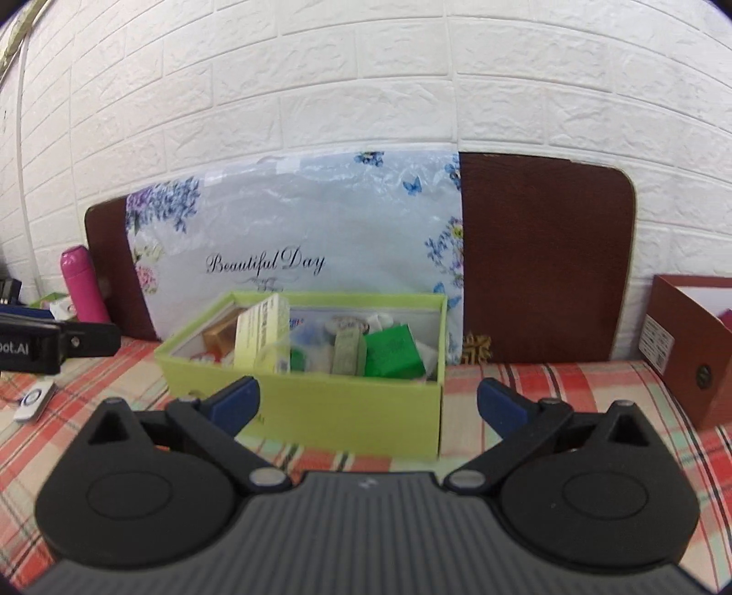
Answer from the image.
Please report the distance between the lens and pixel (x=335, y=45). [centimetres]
31.3 centimetres
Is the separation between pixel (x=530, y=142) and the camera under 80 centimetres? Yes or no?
Yes
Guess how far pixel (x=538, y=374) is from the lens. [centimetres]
34.8 centimetres
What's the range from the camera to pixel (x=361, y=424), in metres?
0.260 metres
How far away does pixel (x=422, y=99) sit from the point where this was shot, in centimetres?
32.3 centimetres
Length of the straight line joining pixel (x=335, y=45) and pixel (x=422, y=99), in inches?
4.8 inches
